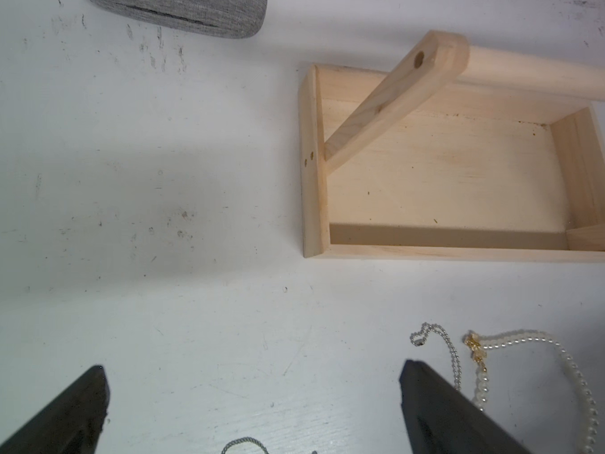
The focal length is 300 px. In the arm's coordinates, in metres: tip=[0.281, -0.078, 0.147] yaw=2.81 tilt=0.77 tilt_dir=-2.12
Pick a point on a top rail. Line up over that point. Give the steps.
Top rail: at (560, 81)
Going straight down, the gripper lands at: (222, 332)
Offset right in the picture ~ 0.146 m
Offset up in the picture ~ 0.116 m
Picture right, in the arm's axes = (cos(yaw), sin(yaw)) = (cos(2.81), sin(2.81)) = (-0.946, 0.326)
Picture up, in the arm's axes = (-sin(yaw), cos(yaw)) = (-0.326, -0.946)
Move = offset right * picture right + offset up * picture up = 0.146 * (-0.946, 0.326) + 0.116 * (-0.326, -0.946) = (-0.176, -0.062) m
New position = tip + move = (0.281, -0.078) + (-0.176, -0.062) = (0.105, -0.140) m
Length of the move = sqrt((-0.176)**2 + (-0.062)**2) = 0.187 m
Lined up already (within 0.02 m)? 0.187 >= 0.02, so no
